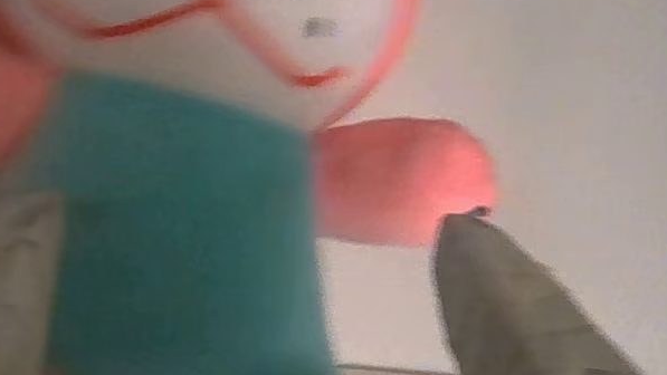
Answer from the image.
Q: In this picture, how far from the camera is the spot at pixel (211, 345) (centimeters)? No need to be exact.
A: 16 centimeters.
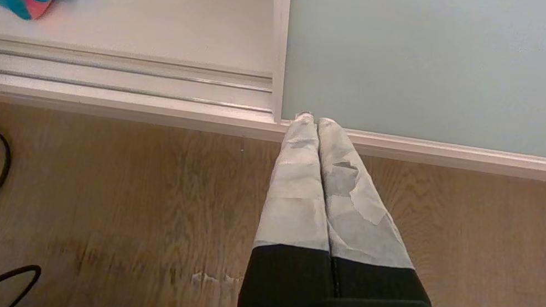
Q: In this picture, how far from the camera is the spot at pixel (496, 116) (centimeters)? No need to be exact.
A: 52 centimeters.
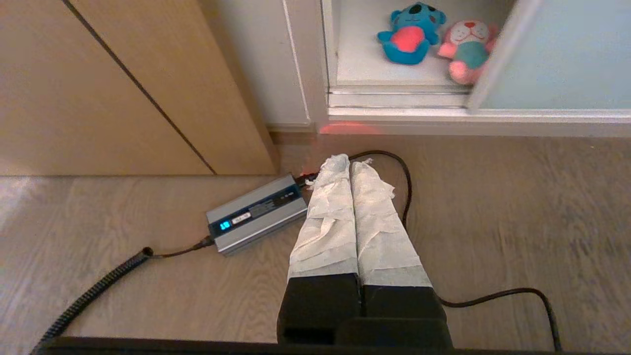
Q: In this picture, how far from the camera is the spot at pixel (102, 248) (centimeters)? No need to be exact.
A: 78 centimeters.
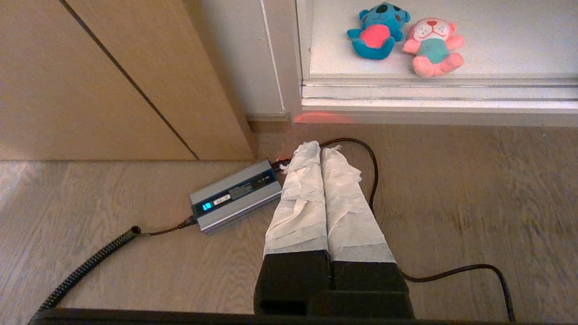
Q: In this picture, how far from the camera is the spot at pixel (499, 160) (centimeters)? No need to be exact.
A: 75 centimeters.
